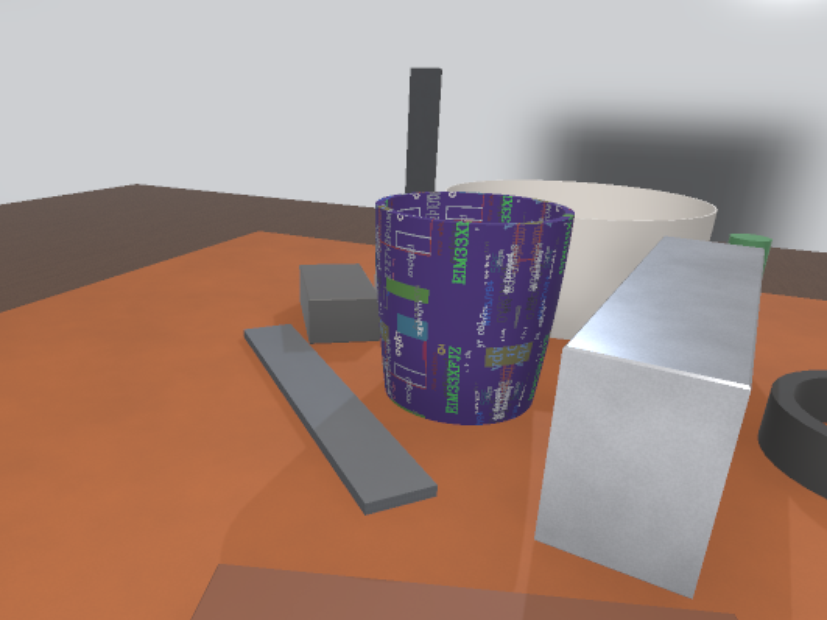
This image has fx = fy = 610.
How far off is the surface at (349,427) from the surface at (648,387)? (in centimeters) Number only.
13.1

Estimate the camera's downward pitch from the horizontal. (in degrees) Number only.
19

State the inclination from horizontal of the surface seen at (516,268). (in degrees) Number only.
87

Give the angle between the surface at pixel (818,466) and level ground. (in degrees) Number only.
90

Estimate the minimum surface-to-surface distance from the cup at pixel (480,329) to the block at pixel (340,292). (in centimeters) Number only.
3.4

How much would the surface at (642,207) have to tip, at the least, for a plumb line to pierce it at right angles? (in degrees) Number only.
88

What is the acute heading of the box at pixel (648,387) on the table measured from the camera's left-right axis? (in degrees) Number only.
62

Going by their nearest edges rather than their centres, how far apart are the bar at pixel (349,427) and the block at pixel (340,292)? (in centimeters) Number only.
0.4

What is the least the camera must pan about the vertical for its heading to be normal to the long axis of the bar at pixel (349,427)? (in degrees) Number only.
62

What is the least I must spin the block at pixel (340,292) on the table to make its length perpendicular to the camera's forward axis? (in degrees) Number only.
76

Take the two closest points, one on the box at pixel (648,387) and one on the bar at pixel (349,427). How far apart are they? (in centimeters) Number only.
3.9

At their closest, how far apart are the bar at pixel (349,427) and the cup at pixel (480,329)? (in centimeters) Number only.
1.7

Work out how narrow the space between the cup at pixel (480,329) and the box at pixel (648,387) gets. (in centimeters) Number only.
2.6

